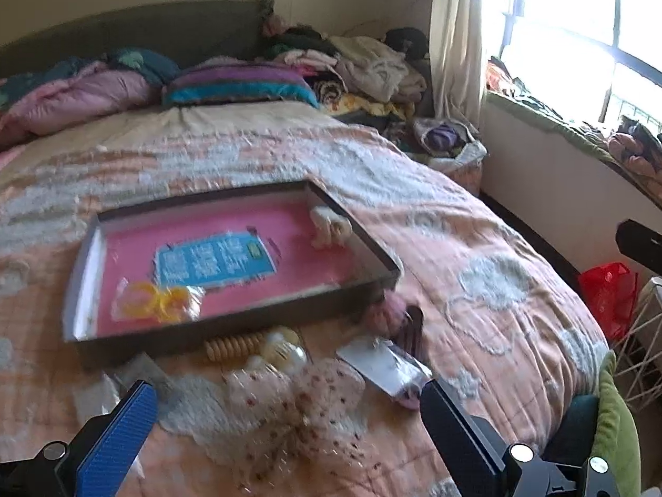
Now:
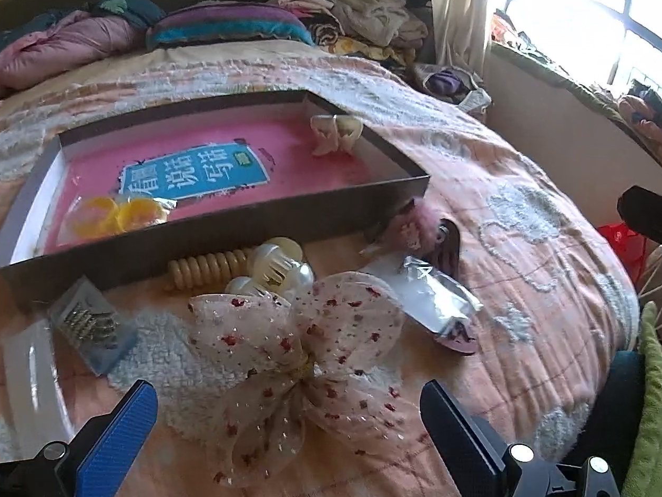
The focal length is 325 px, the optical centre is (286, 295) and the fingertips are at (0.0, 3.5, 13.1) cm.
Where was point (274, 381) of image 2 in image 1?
[278, 427]
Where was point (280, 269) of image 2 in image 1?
[283, 352]
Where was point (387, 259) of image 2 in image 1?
[362, 340]
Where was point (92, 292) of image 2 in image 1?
[150, 363]
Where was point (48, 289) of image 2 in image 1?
[108, 356]
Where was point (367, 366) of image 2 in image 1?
[338, 418]
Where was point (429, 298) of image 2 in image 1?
[391, 369]
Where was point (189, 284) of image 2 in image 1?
[218, 358]
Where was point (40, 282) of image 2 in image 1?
[104, 351]
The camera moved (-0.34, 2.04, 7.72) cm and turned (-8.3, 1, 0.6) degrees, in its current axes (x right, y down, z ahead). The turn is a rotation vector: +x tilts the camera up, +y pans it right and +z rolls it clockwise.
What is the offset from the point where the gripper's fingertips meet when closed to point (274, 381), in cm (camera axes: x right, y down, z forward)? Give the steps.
In image 1: (278, 427)
Lens distortion: small
Without the rotation = (278, 427) rotated by (8.3, -1, -0.6) degrees = (274, 375)
Shift in y = 375 − 381 = -6 px, too small to triangulate
Estimated depth ≈ 12.9 cm
Right of the camera = (x − centre x) × depth / focal length = (274 − 286) × 12.9 / 325 = -0.5 cm
Down from the camera = (y − centre y) × depth / focal length = (381 − 295) × 12.9 / 325 = 3.4 cm
From the fingertips = (right, down, depth) − fingertips = (-0.5, 3.4, 12.9) − (0.0, 3.5, 13.1) = (-0.5, -0.1, -0.2) cm
Would the fingertips close on that exact spot? yes
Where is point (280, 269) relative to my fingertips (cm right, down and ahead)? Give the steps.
In image 1: (283, 352)
Lens distortion: small
Without the rotation = (283, 352) rotated by (8.3, -1, -0.6) degrees = (278, 304)
Shift in y = 304 − 269 = 35 px
Pixels from centre = 304 − 295 = 9 px
Depth = (focal length × move down − pixels from centre × move ahead) / shift = (325 × 2.04 − 9 × 7.72) / 35 = (663 − 69.48) / 35 = 593.52 / 35 = 17.0 cm
Right of the camera = (x − centre x) × depth / focal length = (280 − 286) × 17.0 / 325 = -0.3 cm
Down from the camera = (y − centre y) × depth / focal length = (269 − 295) × 17.0 / 325 = -1.4 cm
From the fingertips = (right, down, depth) − fingertips = (-0.3, -1.4, 17.0) − (0.0, 3.5, 13.1) = (-0.3, -4.9, 3.9) cm
Would the fingertips close on that exact spot? no
